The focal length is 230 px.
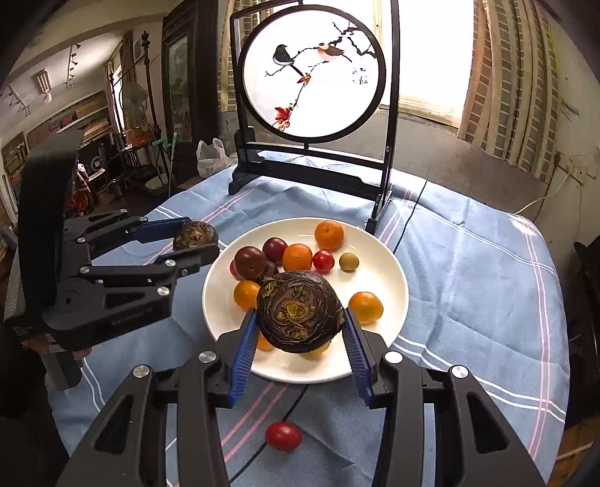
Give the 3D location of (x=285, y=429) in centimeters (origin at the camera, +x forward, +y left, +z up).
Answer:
(16.1, 1.4, -15.3)

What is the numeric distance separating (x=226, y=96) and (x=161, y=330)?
3.916 feet

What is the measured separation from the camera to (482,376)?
7.35 inches

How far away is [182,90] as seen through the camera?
1175 millimetres

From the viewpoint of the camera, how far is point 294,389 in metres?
0.210

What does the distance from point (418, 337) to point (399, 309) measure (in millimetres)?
47

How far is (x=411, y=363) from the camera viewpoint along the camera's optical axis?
71mm

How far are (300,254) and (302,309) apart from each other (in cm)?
18.8

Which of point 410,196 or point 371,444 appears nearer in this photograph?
point 371,444

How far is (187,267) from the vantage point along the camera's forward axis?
0.480 ft

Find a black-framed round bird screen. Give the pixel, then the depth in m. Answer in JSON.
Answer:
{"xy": [314, 71], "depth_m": 0.322}

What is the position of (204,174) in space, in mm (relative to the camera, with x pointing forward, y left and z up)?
(1217, 575, 479)

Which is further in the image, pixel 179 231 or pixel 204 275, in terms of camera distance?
pixel 204 275

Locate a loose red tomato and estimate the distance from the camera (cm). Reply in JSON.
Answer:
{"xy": [283, 435], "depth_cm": 15.5}

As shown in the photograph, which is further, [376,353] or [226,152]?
[226,152]

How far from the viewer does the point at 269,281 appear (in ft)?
0.388

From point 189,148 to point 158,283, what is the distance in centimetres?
170.2

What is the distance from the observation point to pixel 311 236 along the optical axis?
368 millimetres

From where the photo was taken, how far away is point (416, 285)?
30.4 cm

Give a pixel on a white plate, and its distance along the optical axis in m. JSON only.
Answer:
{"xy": [389, 270], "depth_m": 0.294}
